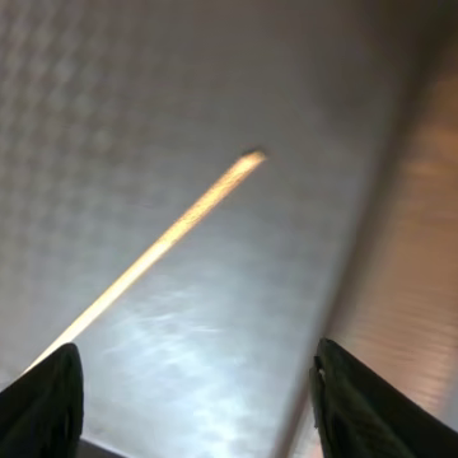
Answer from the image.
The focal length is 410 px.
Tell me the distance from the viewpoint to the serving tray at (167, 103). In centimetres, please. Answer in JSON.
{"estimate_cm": 24.3}
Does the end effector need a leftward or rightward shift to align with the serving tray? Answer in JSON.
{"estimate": "left"}
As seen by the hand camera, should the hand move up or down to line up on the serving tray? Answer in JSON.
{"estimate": "up"}
